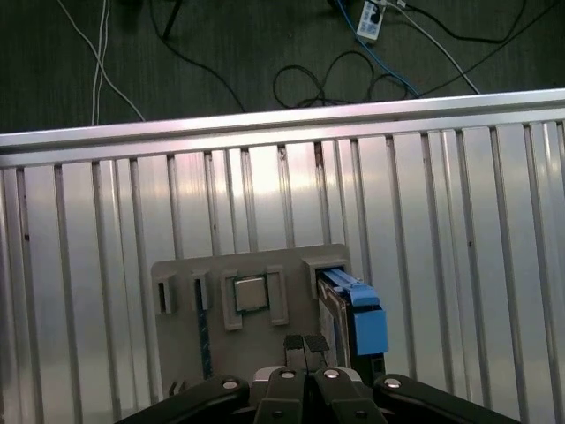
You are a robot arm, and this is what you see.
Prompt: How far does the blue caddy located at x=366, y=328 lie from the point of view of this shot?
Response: 218 millimetres

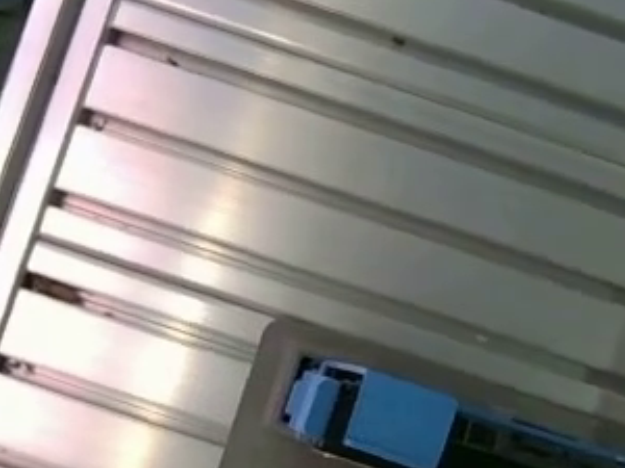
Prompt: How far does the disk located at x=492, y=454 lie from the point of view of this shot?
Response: 219 millimetres

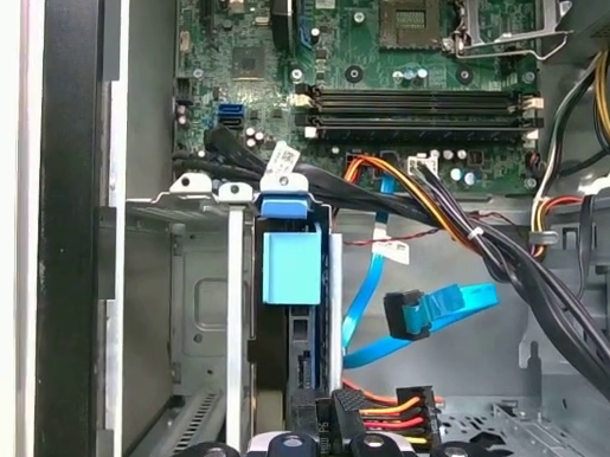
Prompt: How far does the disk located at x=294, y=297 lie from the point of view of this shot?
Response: 171 millimetres

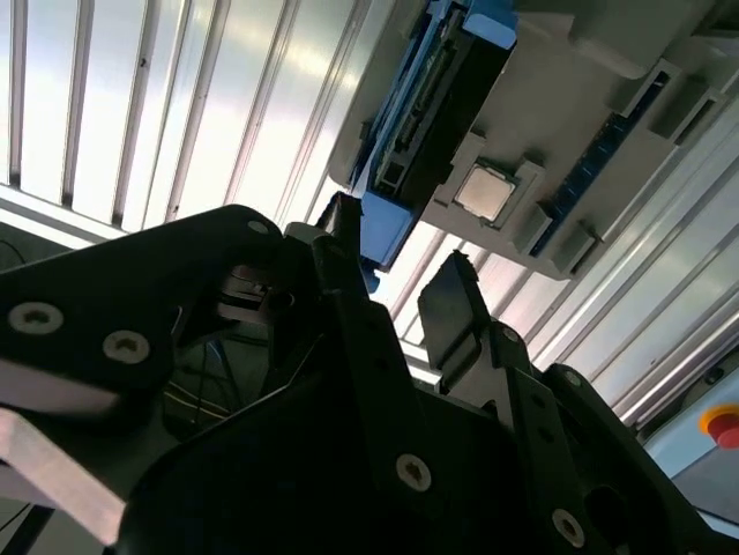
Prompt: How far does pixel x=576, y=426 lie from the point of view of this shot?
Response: 105 millimetres

